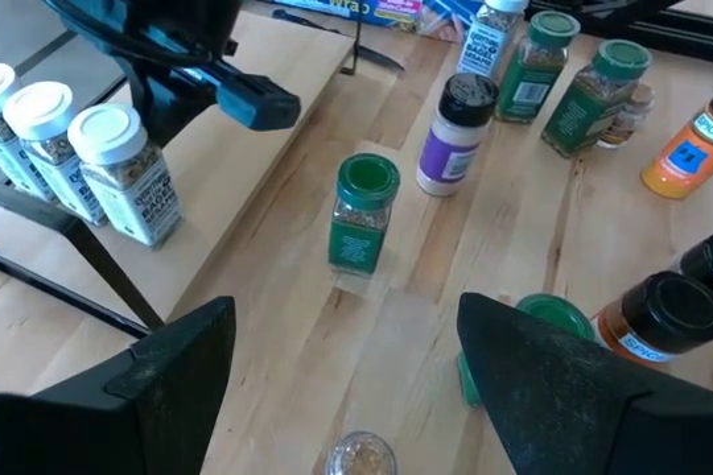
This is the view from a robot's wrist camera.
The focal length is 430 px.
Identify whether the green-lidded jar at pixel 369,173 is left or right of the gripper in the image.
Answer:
right
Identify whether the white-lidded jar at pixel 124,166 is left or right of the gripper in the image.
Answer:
left
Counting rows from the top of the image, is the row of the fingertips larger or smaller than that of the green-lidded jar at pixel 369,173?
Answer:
larger
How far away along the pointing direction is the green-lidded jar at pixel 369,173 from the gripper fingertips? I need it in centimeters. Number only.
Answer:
20.4
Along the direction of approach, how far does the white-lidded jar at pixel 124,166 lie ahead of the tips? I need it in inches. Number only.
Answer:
6.6
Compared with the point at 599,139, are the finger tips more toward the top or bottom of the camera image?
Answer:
bottom
